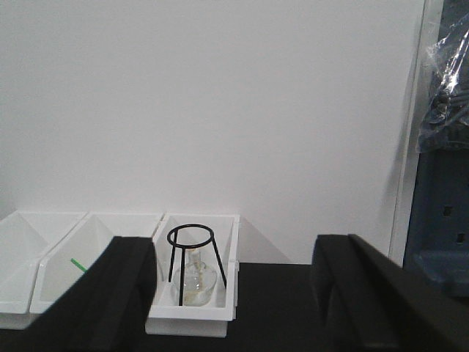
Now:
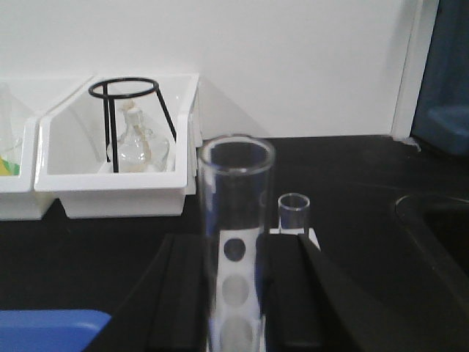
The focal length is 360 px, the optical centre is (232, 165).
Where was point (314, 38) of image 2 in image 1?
[324, 196]
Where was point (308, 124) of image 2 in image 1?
hidden
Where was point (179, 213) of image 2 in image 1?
[224, 336]
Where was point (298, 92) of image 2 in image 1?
[313, 231]
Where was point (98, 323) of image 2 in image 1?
out of view
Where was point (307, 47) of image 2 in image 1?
[319, 201]
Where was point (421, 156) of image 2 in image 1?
hidden
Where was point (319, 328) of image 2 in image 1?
on the gripper
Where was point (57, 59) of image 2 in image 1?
[139, 202]
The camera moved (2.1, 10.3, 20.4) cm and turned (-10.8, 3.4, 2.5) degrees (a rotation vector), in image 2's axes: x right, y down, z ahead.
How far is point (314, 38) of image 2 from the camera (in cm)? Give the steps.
Same point in image 1: (324, 196)
Lens distortion: small
With the camera's turn undone = (324, 196) rotated by (10.8, -3.4, -2.5) degrees = (301, 124)
Disparity in y = 124 - 38 = 86 px
Pixels from centre = 124 - 165 = -41 px
Depth = (focal length * move down - pixels from centre * move ahead) / disparity = (360 * 10.3 - (-41) * 20.4) / 86 = (3708 - (-836.4)) / 86 = 4544.4 / 86 = 52.8 cm
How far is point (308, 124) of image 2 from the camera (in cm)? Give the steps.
Same point in image 1: hidden, so can't triangulate
Estimated depth: about 59.6 cm
